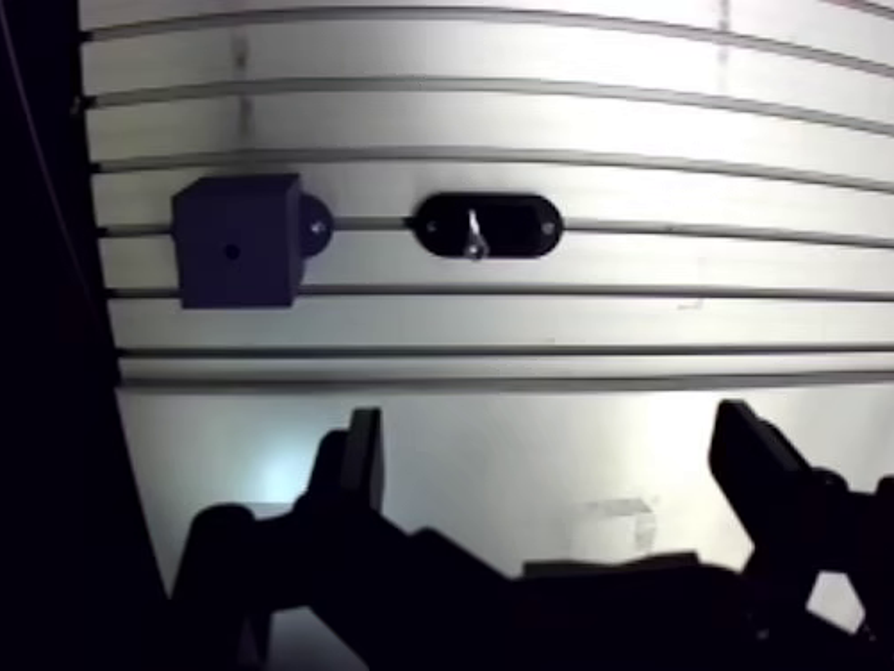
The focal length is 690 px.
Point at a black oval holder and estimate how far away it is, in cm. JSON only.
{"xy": [489, 225], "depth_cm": 47.3}
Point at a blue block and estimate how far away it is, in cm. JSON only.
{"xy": [238, 241], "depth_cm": 41.4}
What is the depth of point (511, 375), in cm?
53.5
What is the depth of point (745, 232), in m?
0.499
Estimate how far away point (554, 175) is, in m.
0.473
